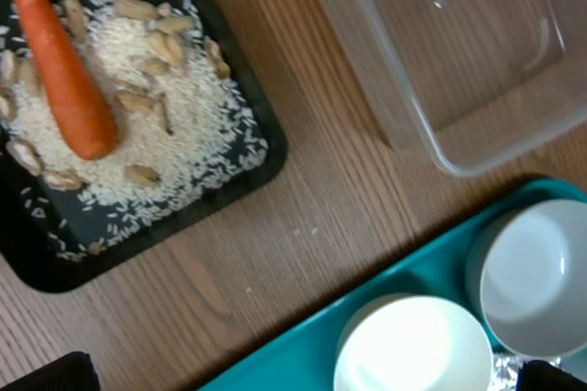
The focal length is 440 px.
Q1. Which side of the image centre is crowded by the carrot, right or left?
A1. left

Q2. If a curtain were drawn across the photo starting from the right edge, would the carrot be hidden before the centre is?
A2. no

